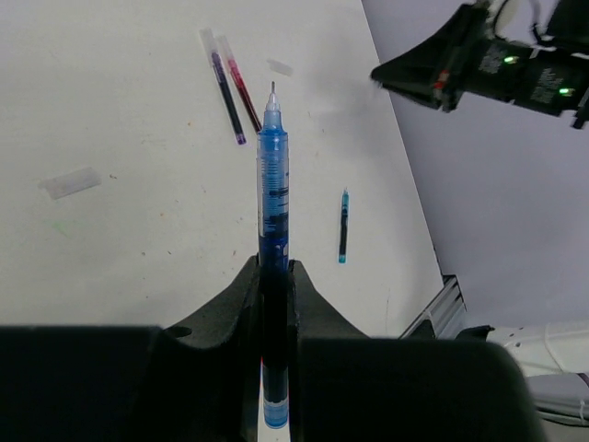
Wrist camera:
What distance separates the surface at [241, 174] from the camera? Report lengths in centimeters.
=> roughly 43.6 cm
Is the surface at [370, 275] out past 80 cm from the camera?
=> no
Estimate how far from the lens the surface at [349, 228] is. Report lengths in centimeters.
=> roughly 57.4 cm
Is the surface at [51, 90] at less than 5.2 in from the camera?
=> no
